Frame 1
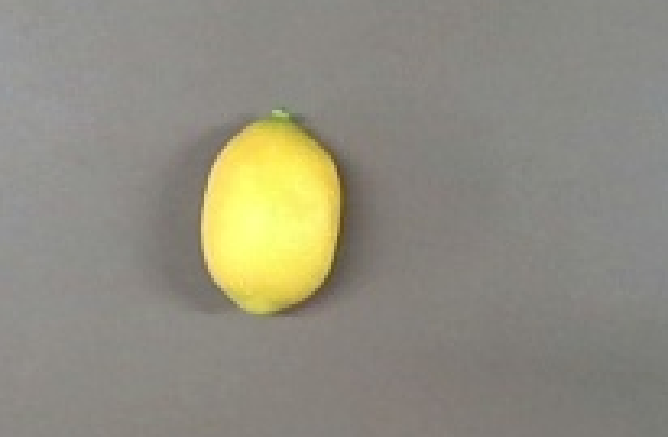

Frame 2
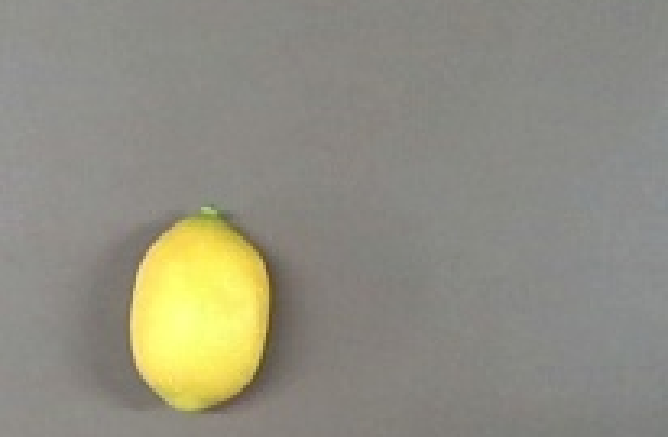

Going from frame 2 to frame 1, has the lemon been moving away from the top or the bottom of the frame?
The bottom

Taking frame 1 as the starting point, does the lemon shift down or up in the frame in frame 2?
Down

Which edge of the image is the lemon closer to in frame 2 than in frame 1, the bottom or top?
Bottom

